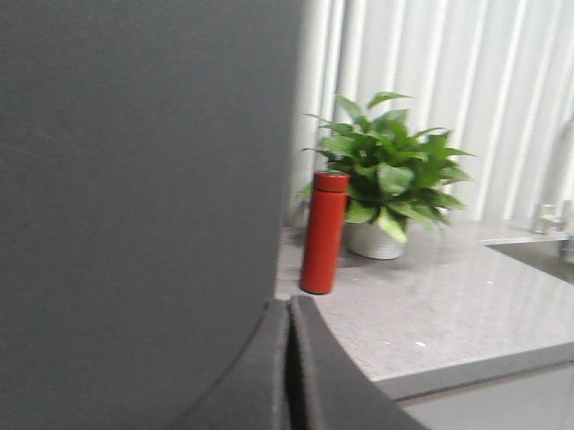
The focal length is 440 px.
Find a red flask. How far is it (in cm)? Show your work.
Pixel: (324, 233)
Endpoints: (316, 294), (332, 173)
Span in pixels = sqrt((332 - 316)^2 + (294 - 173)^2) = 122 px
Real span ≈ 22.7 cm
Distance = focal length * real span / span in pixels = 440 * 22.7 / 122 = 81.9 cm
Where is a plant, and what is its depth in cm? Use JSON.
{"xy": [386, 175], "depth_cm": 86.8}
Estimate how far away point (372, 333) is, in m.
0.687
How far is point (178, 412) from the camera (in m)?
0.422
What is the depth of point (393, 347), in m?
0.654
